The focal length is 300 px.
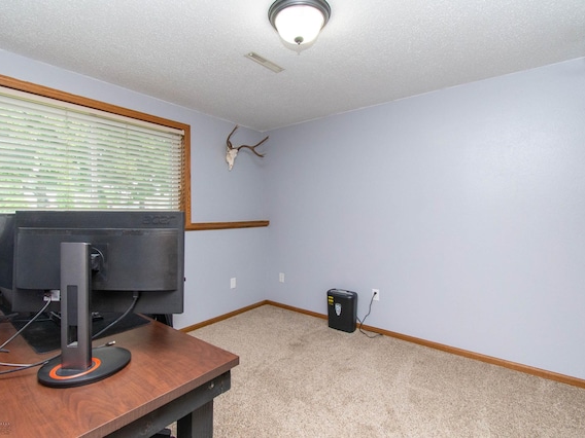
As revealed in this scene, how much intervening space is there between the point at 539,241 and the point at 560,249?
131mm

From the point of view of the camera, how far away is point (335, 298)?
3142 mm

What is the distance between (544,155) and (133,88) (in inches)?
134

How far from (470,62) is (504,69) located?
34cm

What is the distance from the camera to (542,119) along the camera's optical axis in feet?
7.60

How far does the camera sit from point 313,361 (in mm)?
2498

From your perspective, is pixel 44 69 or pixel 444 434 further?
pixel 44 69

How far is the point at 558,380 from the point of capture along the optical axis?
7.42ft

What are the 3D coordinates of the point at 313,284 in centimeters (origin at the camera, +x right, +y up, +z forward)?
(24, -78, 356)

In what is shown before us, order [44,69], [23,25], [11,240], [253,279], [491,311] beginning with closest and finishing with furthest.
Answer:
[11,240]
[23,25]
[44,69]
[491,311]
[253,279]

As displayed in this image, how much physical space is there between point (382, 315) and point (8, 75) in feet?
11.9

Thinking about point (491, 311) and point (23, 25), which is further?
point (491, 311)

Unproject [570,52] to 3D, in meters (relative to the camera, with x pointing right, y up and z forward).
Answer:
(1.89, 1.14, 2.12)

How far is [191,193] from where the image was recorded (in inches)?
123

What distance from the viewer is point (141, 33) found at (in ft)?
5.86

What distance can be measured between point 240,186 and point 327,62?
6.33 ft

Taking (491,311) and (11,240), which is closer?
(11,240)

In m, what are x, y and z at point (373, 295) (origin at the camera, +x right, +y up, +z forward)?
(0.83, -0.79, 3.12)

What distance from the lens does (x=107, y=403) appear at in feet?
2.47

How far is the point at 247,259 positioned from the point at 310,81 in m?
2.24

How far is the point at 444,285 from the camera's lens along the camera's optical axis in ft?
8.97

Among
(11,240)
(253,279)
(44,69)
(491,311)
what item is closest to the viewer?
(11,240)

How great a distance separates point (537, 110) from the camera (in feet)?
7.65
